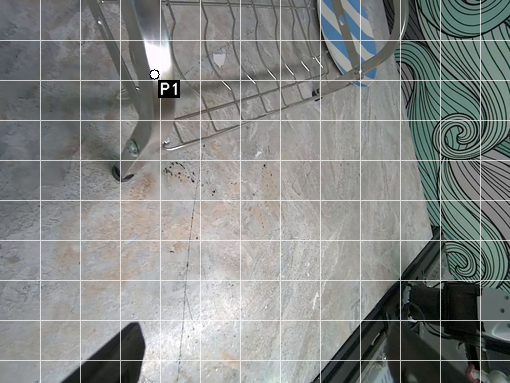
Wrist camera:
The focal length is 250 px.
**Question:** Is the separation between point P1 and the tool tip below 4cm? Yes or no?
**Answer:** no

